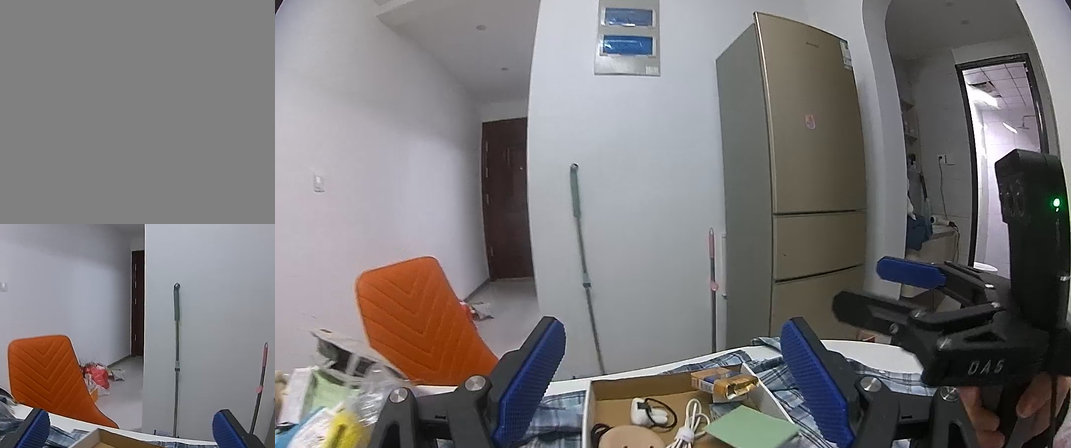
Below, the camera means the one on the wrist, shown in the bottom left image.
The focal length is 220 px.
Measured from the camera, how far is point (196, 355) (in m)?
1.375

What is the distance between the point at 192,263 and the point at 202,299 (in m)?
0.240

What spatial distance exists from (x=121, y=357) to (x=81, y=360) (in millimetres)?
1254

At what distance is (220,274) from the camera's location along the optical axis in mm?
1262

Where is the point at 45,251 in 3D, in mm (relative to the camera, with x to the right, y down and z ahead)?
(-1014, -962, 2148)

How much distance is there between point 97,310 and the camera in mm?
3278

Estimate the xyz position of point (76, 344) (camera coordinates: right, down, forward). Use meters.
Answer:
(-0.814, 0.106, 2.815)

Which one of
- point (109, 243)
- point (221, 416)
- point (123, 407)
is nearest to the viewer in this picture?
point (221, 416)

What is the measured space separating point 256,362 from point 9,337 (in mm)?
2056

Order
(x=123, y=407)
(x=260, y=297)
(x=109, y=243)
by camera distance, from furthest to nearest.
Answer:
(x=109, y=243) → (x=123, y=407) → (x=260, y=297)

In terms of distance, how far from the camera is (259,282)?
3.833 feet

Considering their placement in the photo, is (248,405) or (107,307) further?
(107,307)

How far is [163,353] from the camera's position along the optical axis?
145.8 cm

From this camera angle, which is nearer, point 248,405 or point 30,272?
point 248,405

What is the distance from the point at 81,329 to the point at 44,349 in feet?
6.414

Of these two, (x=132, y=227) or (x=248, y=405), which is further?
(x=132, y=227)

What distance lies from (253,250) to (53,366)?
134.9 centimetres

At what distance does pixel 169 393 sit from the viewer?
147.1 cm

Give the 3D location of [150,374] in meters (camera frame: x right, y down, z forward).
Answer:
(0.089, 0.268, 1.511)

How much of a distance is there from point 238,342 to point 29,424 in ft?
4.472

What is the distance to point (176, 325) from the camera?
1394mm

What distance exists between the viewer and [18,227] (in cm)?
173.2

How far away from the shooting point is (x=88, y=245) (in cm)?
290.9
